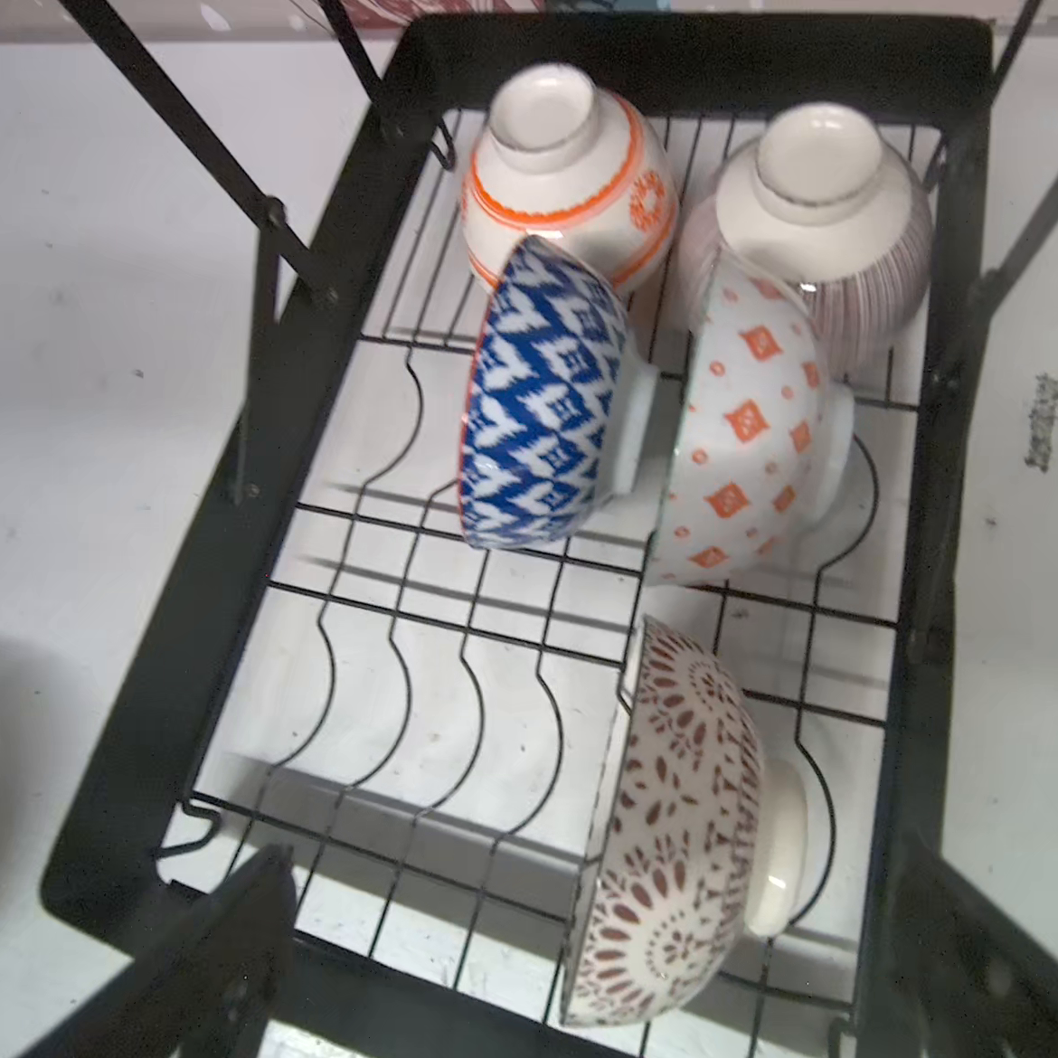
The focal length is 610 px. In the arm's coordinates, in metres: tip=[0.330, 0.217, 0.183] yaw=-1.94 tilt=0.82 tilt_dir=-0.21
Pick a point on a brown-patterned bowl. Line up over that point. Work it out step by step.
Brown-patterned bowl: pixel (678, 839)
Spot straight below the gripper: (627, 832)
Gap right in the image ≈ 0.011 m
Gap up in the image ≈ -0.002 m
Image right, in the arm's axes = (cos(yaw), sin(yaw)) = (cos(-1.94), sin(-1.94)) = (-0.361, -0.933)
Image up, in the arm's axes = (-sin(yaw), cos(yaw)) = (0.933, -0.361)
Move = gap right · image right + gap up · image up = 0.011 · (-0.361, -0.933) + (-0.002) · (0.933, -0.361) = (-0.006, -0.010) m
Target = tip + move = (0.330, 0.217) + (-0.006, -0.010) = (0.324, 0.207) m
Distance to move = √((-0.006)² + (-0.010)²) = 0.012 m
Lined up already (within 0.02 m)? 0.012 < 0.02, so yes
